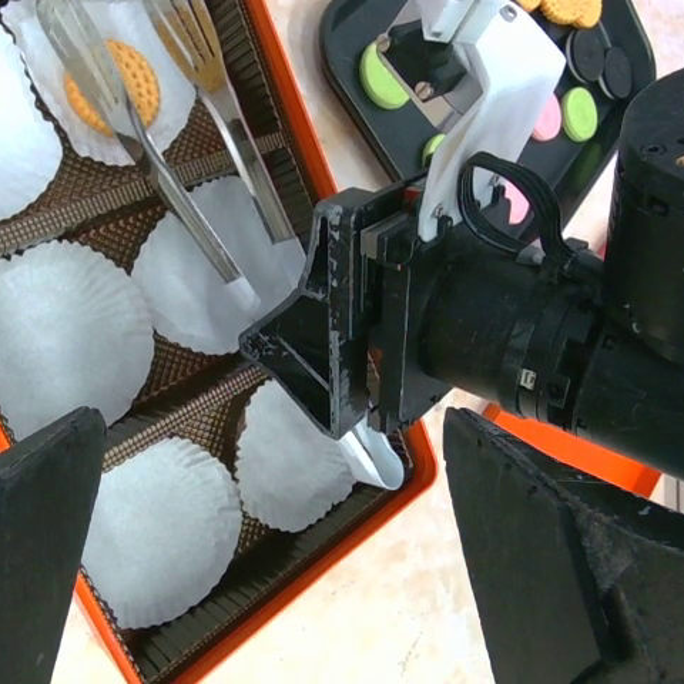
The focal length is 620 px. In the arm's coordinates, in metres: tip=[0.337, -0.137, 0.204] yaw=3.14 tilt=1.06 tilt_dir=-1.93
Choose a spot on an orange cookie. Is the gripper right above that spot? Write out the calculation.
Orange cookie: at (137, 71)
Where the gripper would land: (80, 409)
Offset right in the picture ~ 0.021 m
Offset up in the picture ~ 0.172 m
Picture right, in the arm's axes = (cos(yaw), sin(yaw)) = (cos(3.14), sin(3.14)) = (-1.000, 0.002)
Picture up, in the arm's axes = (-sin(yaw), cos(yaw)) = (-0.002, -1.000)
Move = offset right * picture right + offset up * picture up = 0.021 * (-1.000, 0.002) + 0.172 * (-0.002, -1.000) = (-0.021, -0.172) m
Goal = tip + move = (0.337, -0.137) + (-0.021, -0.172) = (0.316, -0.309) m
Length of the move = sqrt((-0.021)**2 + (-0.172)**2) = 0.173 m
Lined up (within 0.02 m)? 0.173 >= 0.02, so no
